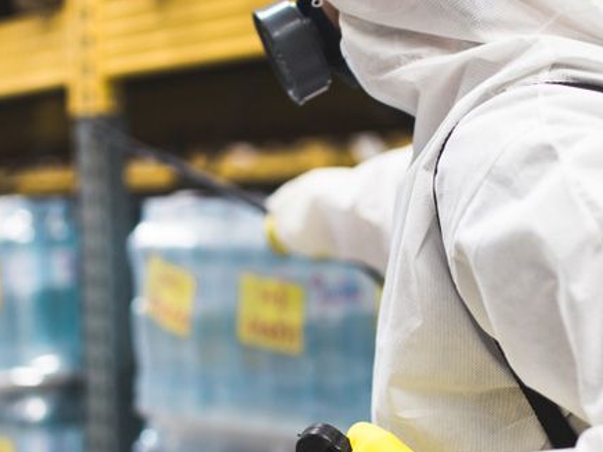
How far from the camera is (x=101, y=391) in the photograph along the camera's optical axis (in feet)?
8.45

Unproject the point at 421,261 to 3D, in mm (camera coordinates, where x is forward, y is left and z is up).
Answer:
(1146, -121, -36)

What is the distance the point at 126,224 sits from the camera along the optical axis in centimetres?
262

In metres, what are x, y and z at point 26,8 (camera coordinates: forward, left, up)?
(2.65, 0.64, 0.50)

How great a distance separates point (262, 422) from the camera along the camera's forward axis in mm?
2156

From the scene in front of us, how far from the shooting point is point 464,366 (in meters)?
1.14

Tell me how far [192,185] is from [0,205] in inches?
39.0

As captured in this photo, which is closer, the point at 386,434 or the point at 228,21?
the point at 386,434

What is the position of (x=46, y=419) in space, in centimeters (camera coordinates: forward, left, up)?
(260, 58, -44)

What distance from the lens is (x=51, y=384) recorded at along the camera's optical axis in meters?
2.62

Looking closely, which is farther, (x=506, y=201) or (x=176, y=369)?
(x=176, y=369)

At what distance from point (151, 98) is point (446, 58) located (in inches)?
114

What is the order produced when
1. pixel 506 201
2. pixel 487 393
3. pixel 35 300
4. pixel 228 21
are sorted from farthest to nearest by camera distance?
pixel 35 300, pixel 228 21, pixel 487 393, pixel 506 201

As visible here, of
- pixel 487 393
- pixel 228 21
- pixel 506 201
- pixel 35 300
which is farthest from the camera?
pixel 35 300

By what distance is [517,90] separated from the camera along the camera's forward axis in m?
1.04

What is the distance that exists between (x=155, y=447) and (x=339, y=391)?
0.50 metres

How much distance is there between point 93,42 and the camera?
98.0 inches

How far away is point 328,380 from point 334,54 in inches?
31.0

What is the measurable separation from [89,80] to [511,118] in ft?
5.36

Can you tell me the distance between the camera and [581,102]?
101 cm

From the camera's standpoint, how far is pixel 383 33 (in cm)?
125

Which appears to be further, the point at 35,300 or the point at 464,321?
the point at 35,300

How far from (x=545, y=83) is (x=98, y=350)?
5.66 feet
